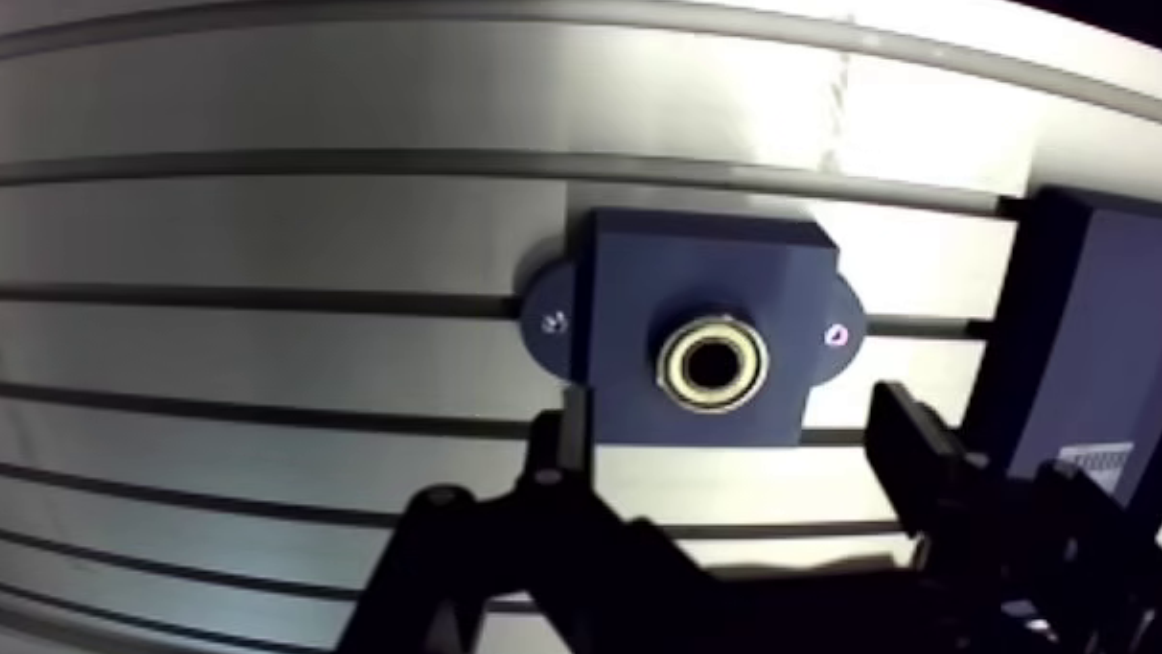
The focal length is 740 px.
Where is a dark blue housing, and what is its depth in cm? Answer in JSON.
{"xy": [708, 269], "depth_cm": 21.8}
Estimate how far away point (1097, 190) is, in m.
0.232
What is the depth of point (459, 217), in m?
0.233
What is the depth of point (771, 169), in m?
0.235
